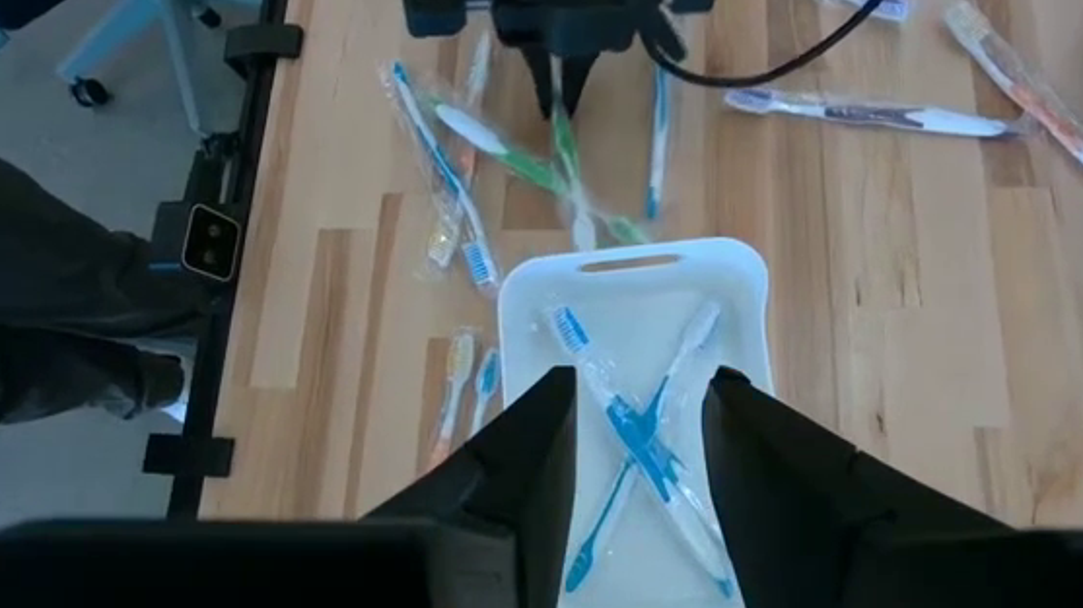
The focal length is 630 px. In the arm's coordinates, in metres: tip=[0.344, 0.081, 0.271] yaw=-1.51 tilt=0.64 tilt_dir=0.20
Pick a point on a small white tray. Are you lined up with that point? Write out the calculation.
Small white tray: pixel (634, 290)
Going straight down, the gripper lands at: (649, 444)
Error right in the picture ≈ -0.006 m
Error up in the picture ≈ 0.090 m
Picture right, in the arm's axes = (cos(yaw), sin(yaw)) = (cos(-1.51), sin(-1.51)) = (0.061, -0.998)
Picture up, in the arm's axes = (-sin(yaw), cos(yaw)) = (0.998, 0.061)
Move = error right × picture right + error up × picture up = -0.006 × (0.061, -0.998) + 0.090 × (0.998, 0.061) = (0.089, 0.011) m
Goal = tip + move = (0.344, 0.081) + (0.089, 0.011) = (0.433, 0.092) m
Length of the move = √(0.089² + 0.011²) = 0.090 m
Lined up (within 0.02 m)? 0.090 ≥ 0.02, so no
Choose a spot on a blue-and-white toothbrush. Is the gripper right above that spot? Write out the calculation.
Blue-and-white toothbrush: pixel (652, 457)
Going straight down, the gripper lands at: (649, 444)
Error right in the picture ≈ 0.002 m
Error up in the picture ≈ -0.007 m
Picture right, in the arm's axes = (cos(yaw), sin(yaw)) = (cos(-1.51), sin(-1.51)) = (0.061, -0.998)
Picture up, in the arm's axes = (-sin(yaw), cos(yaw)) = (0.998, 0.061)
Move = error right × picture right + error up × picture up = 0.002 × (0.061, -0.998) + (-0.007) × (0.998, 0.061) = (-0.007, -0.002) m
Goal = tip + move = (0.344, 0.081) + (-0.007, -0.002) = (0.337, 0.079) m
Length of the move = √((-0.007)² + (-0.002)²) = 0.007 m
Lined up (within 0.02 m)? 0.007 < 0.02, so yes
